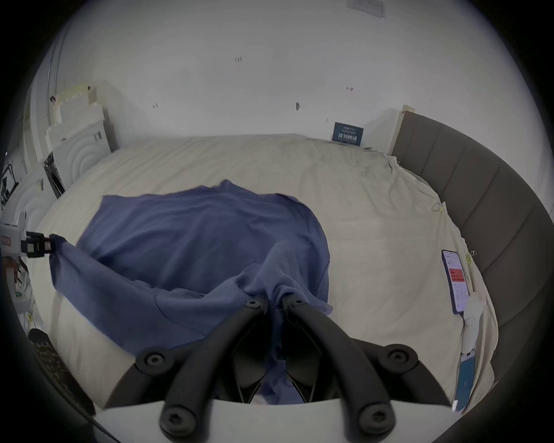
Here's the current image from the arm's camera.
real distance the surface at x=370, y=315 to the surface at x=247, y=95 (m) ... 1.045
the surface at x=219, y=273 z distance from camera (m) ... 0.235
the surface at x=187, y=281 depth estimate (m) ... 0.220
